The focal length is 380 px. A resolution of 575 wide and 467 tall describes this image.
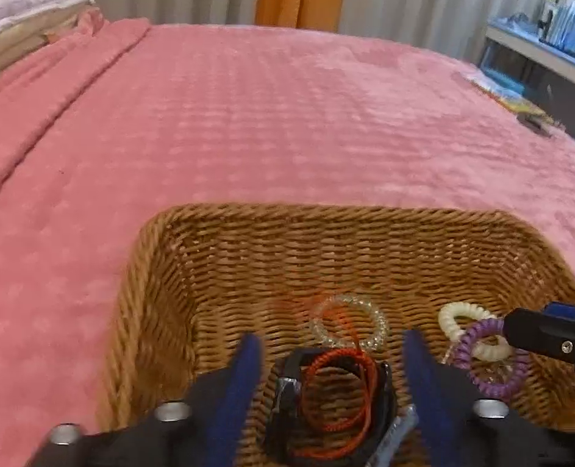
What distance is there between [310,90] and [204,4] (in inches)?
51.08

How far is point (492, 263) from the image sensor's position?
26.3cm

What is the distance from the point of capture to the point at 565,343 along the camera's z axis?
114 mm

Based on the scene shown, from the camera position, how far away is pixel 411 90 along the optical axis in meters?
0.70

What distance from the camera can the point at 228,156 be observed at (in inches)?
15.58

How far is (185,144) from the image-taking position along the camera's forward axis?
1.348 ft

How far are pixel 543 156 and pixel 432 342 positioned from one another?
0.53 meters

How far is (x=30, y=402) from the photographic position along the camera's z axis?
16.8 centimetres

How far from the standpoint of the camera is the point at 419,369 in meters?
0.10

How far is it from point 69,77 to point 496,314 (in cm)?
73.1

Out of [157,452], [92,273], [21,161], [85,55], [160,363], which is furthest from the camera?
[85,55]

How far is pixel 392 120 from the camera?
0.54 metres

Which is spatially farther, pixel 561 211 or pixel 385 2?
pixel 385 2

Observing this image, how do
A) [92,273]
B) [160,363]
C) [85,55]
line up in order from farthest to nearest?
[85,55] > [92,273] > [160,363]

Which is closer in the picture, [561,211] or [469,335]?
[469,335]

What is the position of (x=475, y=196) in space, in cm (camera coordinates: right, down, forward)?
(21.2, -4.4, 38.7)

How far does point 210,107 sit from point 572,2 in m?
2.23

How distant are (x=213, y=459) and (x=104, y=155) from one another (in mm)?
388

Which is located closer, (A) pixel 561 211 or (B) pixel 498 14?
(A) pixel 561 211

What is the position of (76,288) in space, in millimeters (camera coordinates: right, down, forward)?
(-153, 38, 238)

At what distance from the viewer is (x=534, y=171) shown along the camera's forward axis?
1.610 feet

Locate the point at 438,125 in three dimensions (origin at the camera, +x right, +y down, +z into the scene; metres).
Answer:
(0.240, -0.179, 0.558)

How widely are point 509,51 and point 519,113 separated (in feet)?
4.88
